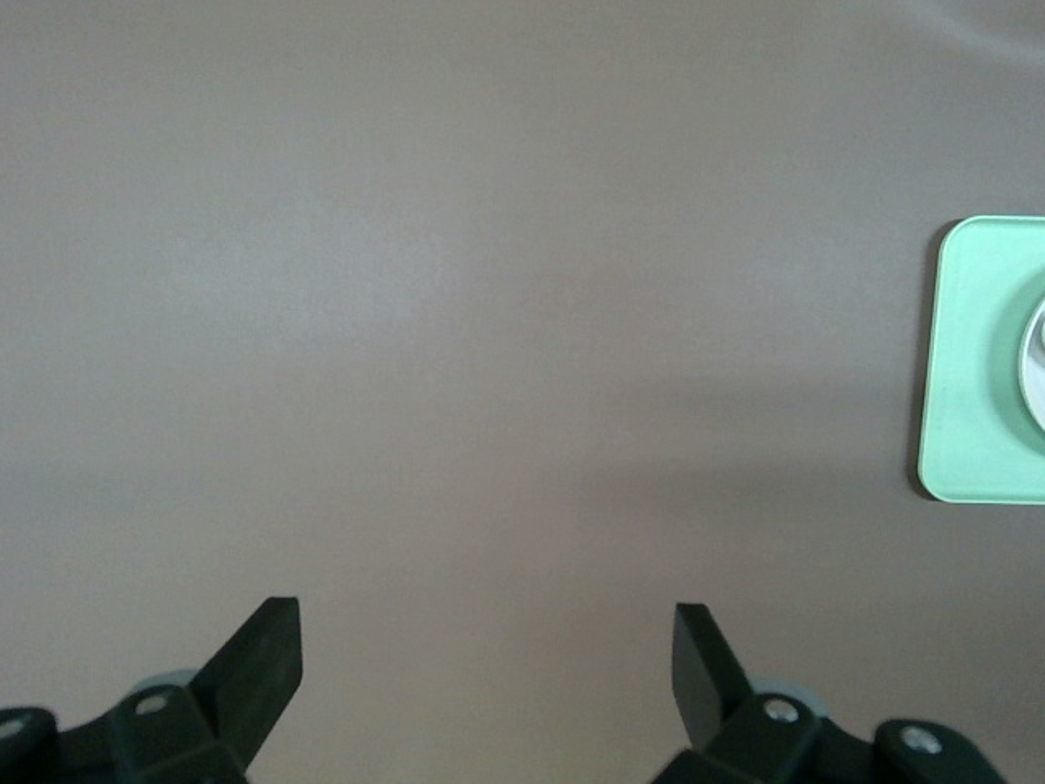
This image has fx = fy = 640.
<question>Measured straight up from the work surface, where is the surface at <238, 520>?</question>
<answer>0.0 centimetres</answer>
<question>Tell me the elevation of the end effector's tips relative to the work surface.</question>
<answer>43.4 centimetres</answer>
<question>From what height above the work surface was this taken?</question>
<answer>59.1 centimetres</answer>
